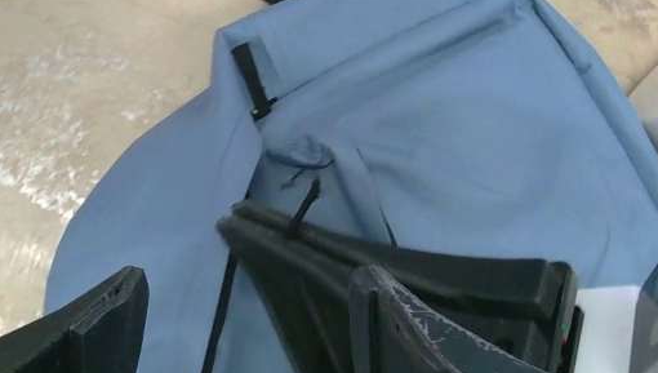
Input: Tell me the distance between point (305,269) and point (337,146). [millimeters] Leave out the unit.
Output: 123
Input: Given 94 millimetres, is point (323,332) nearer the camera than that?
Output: no
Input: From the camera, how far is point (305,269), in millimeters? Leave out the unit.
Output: 207
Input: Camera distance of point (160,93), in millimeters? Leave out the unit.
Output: 381
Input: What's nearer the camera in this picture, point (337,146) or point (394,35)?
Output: point (337,146)
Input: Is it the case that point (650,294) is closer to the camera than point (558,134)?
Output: yes
